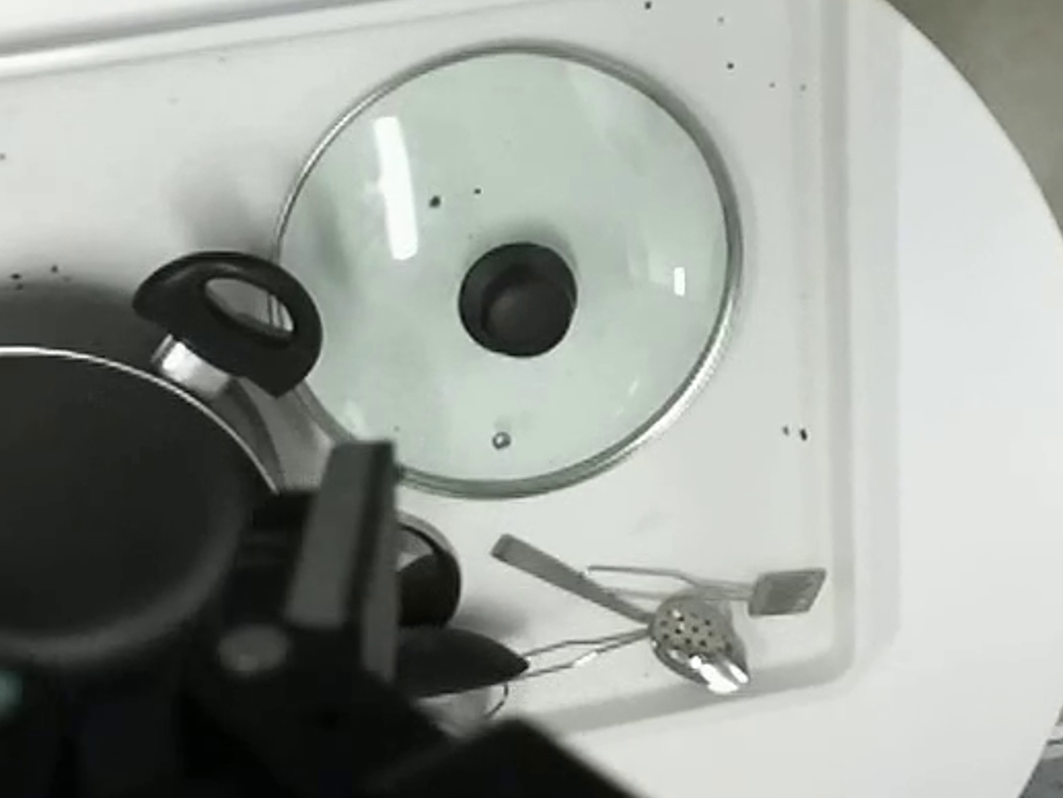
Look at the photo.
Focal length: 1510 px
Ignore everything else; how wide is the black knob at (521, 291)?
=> approximately 5.9 cm
